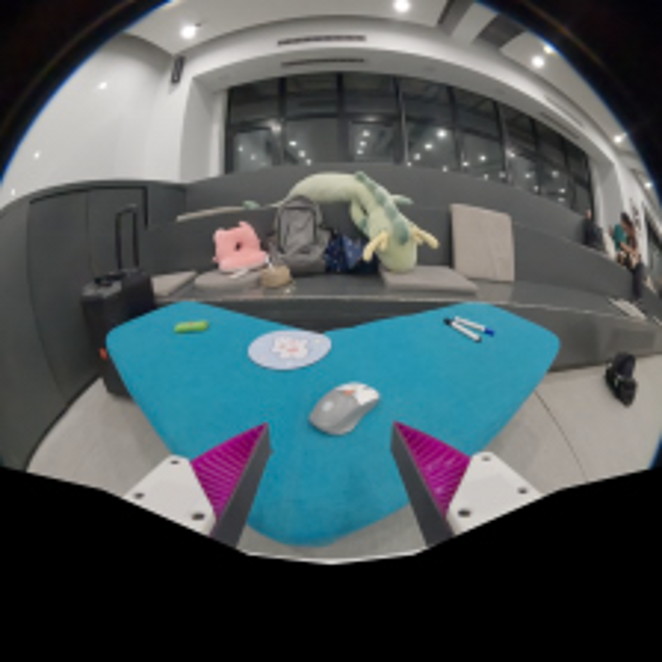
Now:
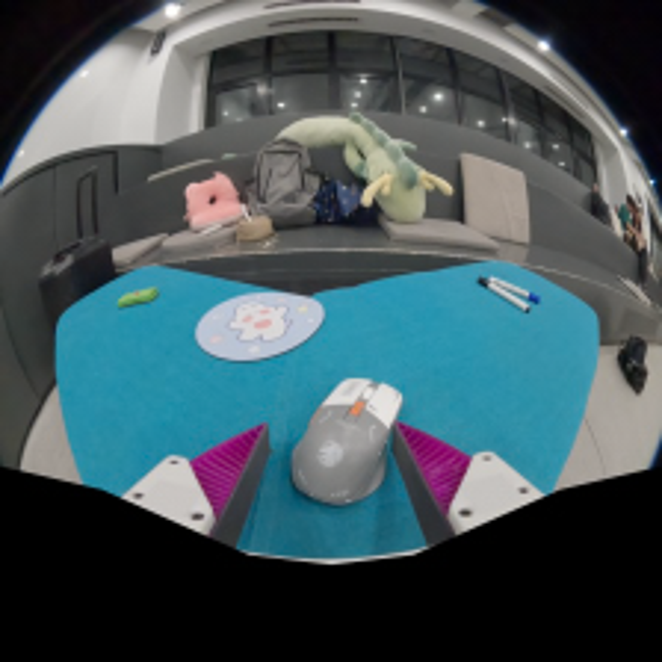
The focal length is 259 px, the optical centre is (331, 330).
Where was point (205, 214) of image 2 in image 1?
[232, 258]
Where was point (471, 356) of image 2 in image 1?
[421, 369]
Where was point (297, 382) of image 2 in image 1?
[314, 380]
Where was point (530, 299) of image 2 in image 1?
[485, 332]
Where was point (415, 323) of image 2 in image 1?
[388, 351]
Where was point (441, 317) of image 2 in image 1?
[407, 347]
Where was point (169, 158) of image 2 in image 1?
[194, 197]
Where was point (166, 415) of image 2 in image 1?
[238, 396]
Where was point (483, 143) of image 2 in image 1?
[476, 187]
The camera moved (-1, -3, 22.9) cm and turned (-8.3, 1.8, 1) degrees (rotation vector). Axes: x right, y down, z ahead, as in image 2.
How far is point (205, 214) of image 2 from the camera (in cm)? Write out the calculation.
In image 1: (232, 258)
Lens distortion: too large to triangulate
Depth by eye ≈ 103.2 cm
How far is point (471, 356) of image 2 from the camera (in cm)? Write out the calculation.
In image 1: (421, 369)
Lens distortion: too large to triangulate
Depth by eye ≈ 30.1 cm
